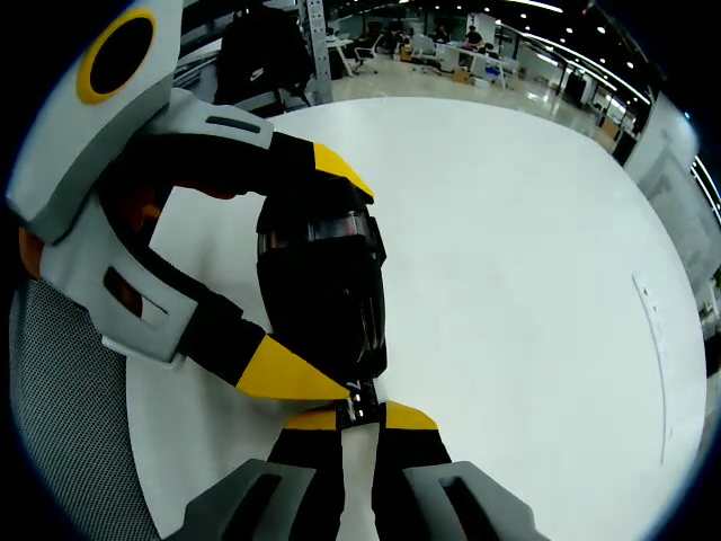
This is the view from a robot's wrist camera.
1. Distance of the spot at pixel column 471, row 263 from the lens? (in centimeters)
~16.8 cm.
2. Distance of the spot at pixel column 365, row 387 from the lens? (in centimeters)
~11.2 cm.
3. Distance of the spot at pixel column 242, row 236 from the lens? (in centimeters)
~18.4 cm.
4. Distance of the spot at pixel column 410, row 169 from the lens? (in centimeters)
~22.0 cm.
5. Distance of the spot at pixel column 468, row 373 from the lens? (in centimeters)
~13.2 cm.
